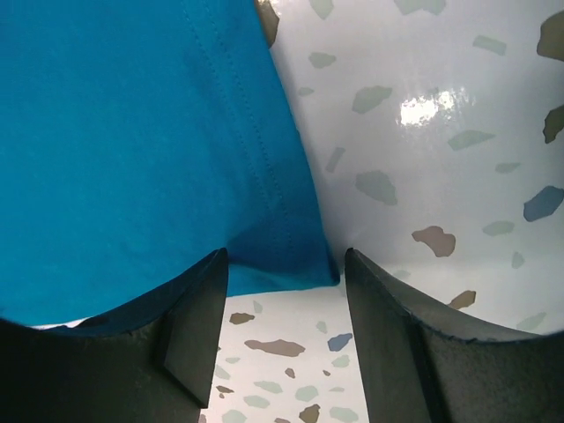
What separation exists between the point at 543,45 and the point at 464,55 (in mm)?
23

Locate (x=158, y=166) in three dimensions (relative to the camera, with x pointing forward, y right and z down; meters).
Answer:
(0.139, -0.053, -0.020)

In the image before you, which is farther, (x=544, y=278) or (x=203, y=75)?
(x=544, y=278)

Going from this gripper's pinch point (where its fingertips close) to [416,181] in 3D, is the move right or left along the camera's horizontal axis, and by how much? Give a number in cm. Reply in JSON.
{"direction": "right", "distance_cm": 5.0}

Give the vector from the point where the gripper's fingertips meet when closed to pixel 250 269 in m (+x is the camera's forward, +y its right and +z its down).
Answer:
(0.007, -0.016, 0.006)

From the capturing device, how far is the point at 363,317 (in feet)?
0.378

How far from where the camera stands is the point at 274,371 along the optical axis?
19.2 cm

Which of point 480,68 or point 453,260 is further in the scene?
point 453,260

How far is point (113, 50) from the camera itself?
119 mm

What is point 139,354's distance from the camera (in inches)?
2.48

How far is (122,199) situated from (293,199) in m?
0.074

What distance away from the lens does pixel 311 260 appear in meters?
0.151

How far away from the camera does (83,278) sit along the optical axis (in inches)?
6.73

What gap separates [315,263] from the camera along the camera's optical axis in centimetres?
15.2

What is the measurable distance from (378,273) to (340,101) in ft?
0.198

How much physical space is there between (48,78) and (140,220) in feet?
0.207

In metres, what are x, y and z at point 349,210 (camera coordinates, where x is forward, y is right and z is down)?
(0.141, 0.024, -0.003)

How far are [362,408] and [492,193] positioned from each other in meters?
0.143

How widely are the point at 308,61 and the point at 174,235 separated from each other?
92mm

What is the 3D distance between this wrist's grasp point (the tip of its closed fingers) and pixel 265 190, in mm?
31

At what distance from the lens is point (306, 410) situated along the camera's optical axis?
0.677 feet

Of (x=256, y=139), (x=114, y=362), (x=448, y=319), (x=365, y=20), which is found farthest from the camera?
(x=256, y=139)

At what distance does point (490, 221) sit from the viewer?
13.7 centimetres

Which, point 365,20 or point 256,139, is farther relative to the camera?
point 256,139

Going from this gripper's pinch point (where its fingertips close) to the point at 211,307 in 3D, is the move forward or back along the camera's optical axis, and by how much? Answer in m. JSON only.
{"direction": "back", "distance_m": 0.029}

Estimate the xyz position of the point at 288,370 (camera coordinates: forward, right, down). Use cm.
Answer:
(19.1, 0.0, 8.5)

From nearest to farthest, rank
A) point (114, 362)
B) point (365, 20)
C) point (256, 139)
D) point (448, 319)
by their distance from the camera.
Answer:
point (114, 362)
point (448, 319)
point (365, 20)
point (256, 139)
